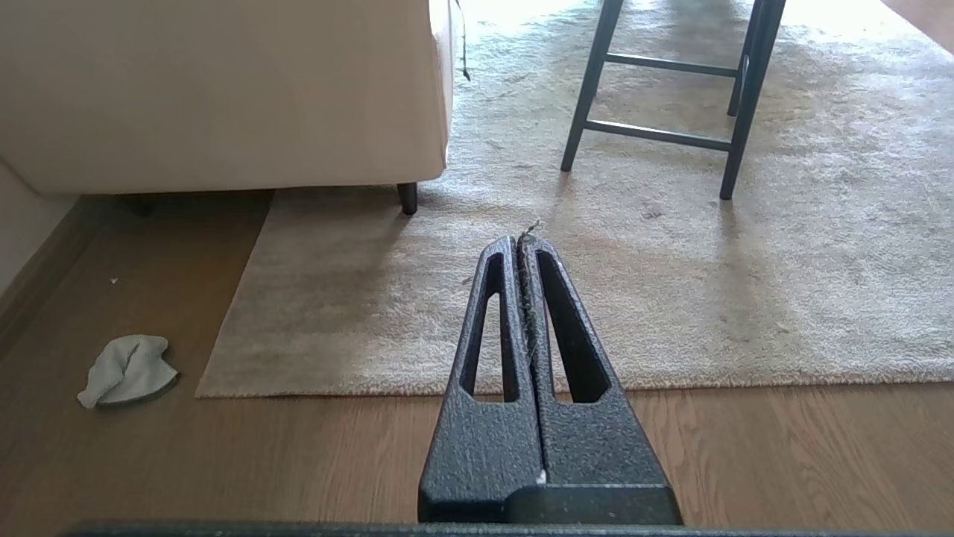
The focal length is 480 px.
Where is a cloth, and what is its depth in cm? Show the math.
Location: (127, 369)
Edge pixels: (113, 339), (131, 402)
Apparent span = sqrt((131 - 113)^2 + (402 - 339)^2) = 66 px
Real span ≈ 11.6 cm
Depth = focal length * real span / apparent span = 480 * 11.6 / 66 = 84.4 cm
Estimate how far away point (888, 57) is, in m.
1.477
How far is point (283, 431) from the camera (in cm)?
79.4
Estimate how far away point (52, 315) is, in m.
0.967
